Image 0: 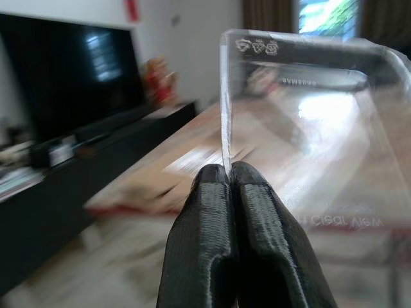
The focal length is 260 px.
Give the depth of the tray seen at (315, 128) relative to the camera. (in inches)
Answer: Approximately 5.7 inches.
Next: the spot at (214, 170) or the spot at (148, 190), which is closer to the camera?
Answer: The spot at (214, 170).
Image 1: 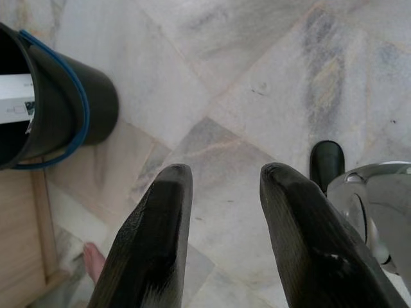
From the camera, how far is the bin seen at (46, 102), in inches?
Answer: Approximately 18.3 inches.
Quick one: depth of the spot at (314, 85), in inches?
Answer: Approximately 22.6 inches.
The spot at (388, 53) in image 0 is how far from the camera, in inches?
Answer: Approximately 5.6 inches.
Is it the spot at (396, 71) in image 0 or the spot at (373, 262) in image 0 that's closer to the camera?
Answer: The spot at (396, 71) in image 0.
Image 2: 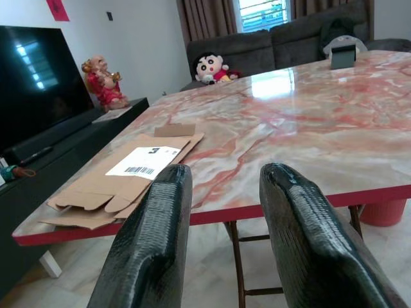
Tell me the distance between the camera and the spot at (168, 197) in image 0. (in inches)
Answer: Approximately 15.1 inches.
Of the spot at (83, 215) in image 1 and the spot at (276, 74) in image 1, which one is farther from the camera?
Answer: The spot at (83, 215) in image 1.
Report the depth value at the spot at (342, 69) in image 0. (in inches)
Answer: Approximately 5.9 inches.
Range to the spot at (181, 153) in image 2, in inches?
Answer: Approximately 18.3 inches.
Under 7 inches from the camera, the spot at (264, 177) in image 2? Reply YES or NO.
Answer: YES.
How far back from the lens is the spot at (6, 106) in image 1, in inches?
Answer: Approximately 23.2 inches.
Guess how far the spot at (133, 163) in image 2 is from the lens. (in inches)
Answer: Approximately 17.9 inches.
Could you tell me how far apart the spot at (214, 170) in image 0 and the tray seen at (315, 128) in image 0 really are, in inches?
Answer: Approximately 3.4 inches.
